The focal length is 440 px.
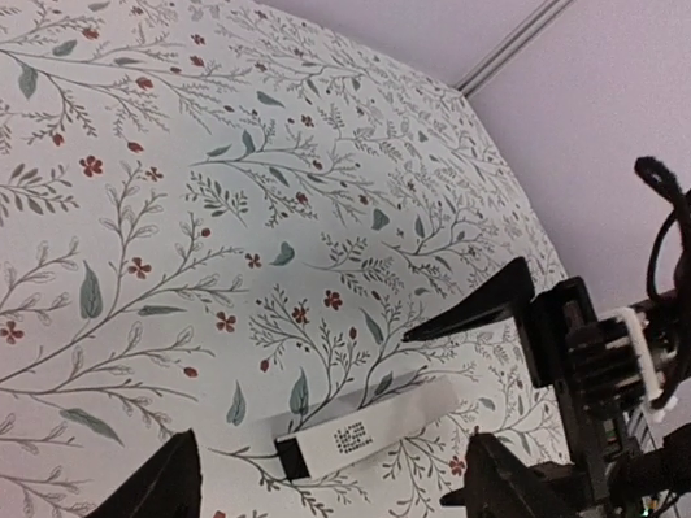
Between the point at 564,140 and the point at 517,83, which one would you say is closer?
the point at 564,140

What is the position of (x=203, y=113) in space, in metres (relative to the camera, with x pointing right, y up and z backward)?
(-0.119, 0.121, -0.343)

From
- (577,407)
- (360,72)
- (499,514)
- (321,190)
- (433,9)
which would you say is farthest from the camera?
(433,9)

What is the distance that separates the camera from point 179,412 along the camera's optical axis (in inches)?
8.60

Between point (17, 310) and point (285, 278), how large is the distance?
18.0 centimetres

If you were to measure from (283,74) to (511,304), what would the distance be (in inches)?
13.91

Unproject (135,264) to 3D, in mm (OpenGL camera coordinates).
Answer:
(-125, -4, -244)

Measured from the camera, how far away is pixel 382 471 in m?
0.279

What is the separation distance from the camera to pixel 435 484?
0.300 m

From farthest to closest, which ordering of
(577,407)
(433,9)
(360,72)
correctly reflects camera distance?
(433,9) > (360,72) > (577,407)

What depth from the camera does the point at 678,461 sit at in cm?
41.4

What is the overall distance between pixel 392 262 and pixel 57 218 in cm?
27.9

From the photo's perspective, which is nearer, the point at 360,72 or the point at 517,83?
the point at 360,72

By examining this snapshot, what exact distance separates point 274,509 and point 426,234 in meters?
0.321

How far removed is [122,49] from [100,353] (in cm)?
26.2

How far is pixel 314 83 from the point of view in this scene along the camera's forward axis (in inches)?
19.10

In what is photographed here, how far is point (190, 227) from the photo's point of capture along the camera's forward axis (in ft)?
0.927

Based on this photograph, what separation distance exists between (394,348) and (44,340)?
0.820 feet

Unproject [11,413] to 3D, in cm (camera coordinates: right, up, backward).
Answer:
(-15.6, -7.6, -16.0)

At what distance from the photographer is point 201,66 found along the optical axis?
1.225 ft

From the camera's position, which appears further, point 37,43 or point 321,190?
point 321,190

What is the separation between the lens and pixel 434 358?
0.372 m

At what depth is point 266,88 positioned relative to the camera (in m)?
0.418
